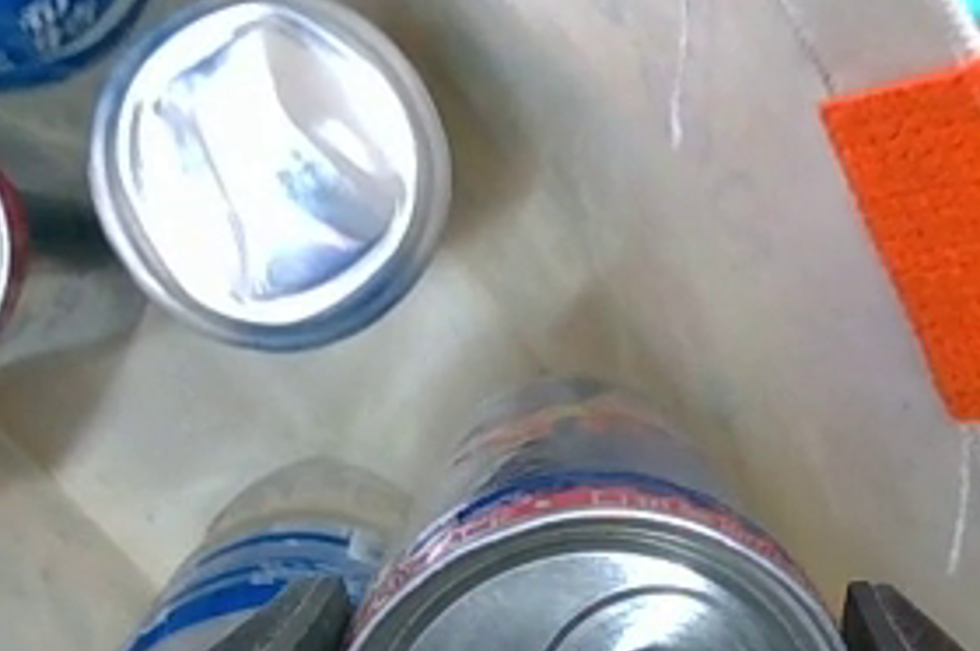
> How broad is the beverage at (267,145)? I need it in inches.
2.1 inches
